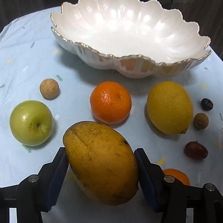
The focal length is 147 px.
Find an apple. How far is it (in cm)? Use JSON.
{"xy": [31, 122], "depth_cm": 12.6}
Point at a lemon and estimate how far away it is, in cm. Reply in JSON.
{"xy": [170, 107], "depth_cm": 13.3}
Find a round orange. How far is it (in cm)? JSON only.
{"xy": [111, 101], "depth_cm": 14.5}
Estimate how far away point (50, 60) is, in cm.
22.7
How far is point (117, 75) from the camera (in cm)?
21.1
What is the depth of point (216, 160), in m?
0.14
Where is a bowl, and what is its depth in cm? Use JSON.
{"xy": [126, 63], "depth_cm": 14.6}
